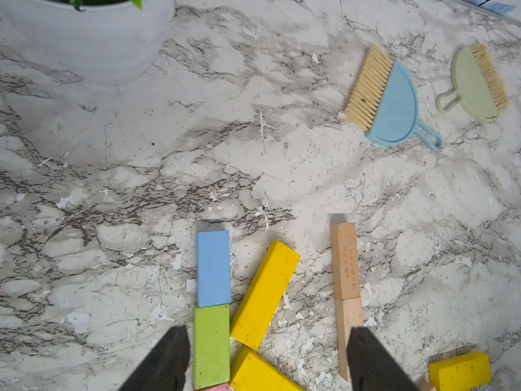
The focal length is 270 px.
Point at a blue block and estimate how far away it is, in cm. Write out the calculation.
Location: (212, 241)
Opposite edges: (197, 269), (230, 268)
Span in pixels = √((230 - 197)² + (269 - 268)²) = 33 px
Real span ≈ 2.9 cm
Depth = focal length · real span / span in pixels = 270 · 2.9 / 33 = 23.7 cm
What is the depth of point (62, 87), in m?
0.233
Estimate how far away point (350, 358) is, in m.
0.090
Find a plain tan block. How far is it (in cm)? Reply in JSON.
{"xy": [341, 230], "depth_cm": 29.7}
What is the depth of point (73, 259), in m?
0.219
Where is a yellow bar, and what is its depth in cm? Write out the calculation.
Location: (263, 295)
Opposite edges: (249, 287), (279, 301)
Span in pixels = √((279 - 249)² + (301 - 287)²) = 33 px
Real span ≈ 3.2 cm
Depth = focal length · real span / span in pixels = 270 · 3.2 / 33 = 26.2 cm
